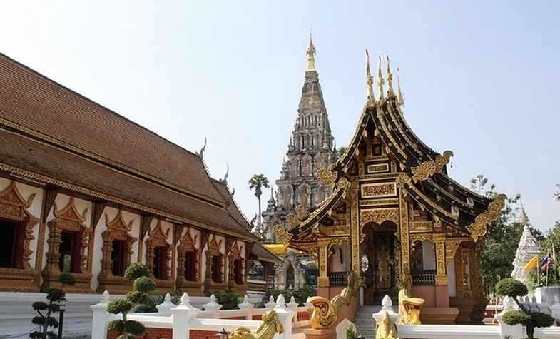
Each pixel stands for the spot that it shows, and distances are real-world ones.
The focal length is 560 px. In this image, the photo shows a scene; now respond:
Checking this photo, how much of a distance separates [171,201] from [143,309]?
23.0 feet

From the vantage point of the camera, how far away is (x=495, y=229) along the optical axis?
33.0 meters

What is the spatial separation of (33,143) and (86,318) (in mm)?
4707

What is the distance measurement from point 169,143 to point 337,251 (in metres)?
13.7

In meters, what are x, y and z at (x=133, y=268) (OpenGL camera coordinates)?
(-2.45, -1.65, -9.34)

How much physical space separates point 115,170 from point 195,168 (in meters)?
9.10

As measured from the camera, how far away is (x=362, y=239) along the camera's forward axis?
1274 centimetres

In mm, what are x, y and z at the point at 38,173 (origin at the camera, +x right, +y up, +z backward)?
(-5373, -95, -12492)

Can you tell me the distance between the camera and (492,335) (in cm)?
812

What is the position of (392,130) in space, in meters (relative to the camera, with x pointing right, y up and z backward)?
(2.56, 0.87, -12.72)

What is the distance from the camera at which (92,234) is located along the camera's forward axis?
49.3ft

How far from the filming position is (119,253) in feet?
54.3

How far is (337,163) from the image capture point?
13070mm

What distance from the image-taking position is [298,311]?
15766 millimetres

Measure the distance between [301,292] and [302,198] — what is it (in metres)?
35.7

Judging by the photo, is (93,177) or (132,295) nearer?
(132,295)

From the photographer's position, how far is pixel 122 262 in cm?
1644

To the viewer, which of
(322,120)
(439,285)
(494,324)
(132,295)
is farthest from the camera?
(322,120)

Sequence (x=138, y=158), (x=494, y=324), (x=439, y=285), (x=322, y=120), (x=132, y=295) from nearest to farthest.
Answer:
(x=132, y=295)
(x=439, y=285)
(x=494, y=324)
(x=138, y=158)
(x=322, y=120)

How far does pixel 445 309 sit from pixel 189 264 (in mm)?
11192

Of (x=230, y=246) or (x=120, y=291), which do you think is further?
(x=230, y=246)

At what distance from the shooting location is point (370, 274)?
564 inches

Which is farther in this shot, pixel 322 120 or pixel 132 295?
pixel 322 120
